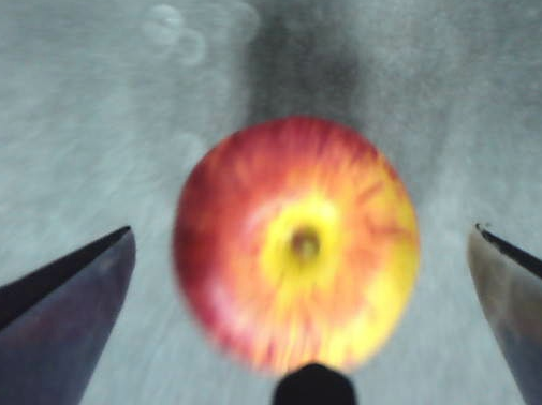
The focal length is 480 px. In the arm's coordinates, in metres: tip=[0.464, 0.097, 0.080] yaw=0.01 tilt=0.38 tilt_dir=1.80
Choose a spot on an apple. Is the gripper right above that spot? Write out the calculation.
Apple: at (295, 233)
Going straight down, the gripper lands at: (307, 239)
Error right in the picture ≈ -0.003 m
Error up in the picture ≈ 0.003 m
Picture right, in the arm's axes = (cos(yaw), sin(yaw)) = (cos(0.01), sin(0.01)) = (1.000, 0.010)
Picture up, in the arm's axes = (-sin(yaw), cos(yaw)) = (-0.010, 1.000)
Move = error right × picture right + error up × picture up = -0.003 × (1.000, 0.010) + 0.003 × (-0.010, 1.000) = (-0.003, 0.003) m
New position = tip + move = (0.464, 0.097) + (-0.003, 0.003) = (0.461, 0.100) m
Length of the move = √((-0.003)² + 0.003²) = 0.004 m
Lined up (within 0.02 m)? 0.004 < 0.02, so yes
